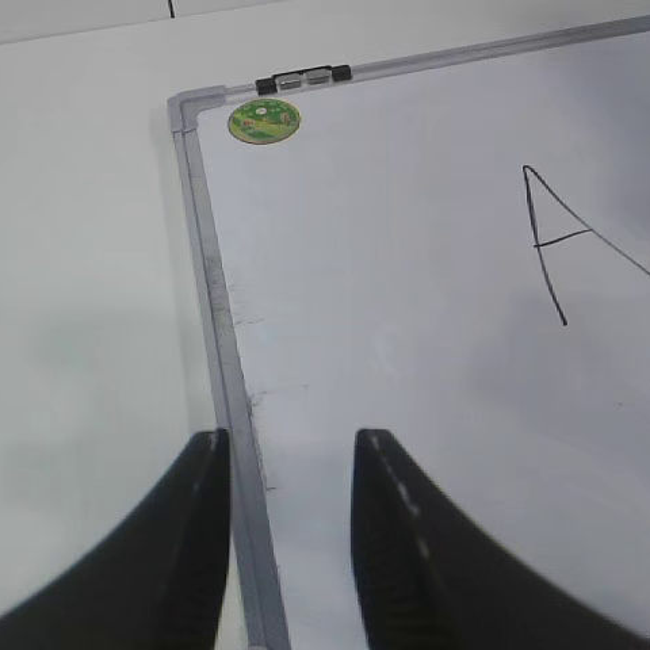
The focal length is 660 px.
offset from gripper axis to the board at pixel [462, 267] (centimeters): right by 10.5; down by 4.7
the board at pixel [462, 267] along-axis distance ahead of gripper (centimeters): 27.9
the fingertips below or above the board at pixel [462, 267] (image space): below
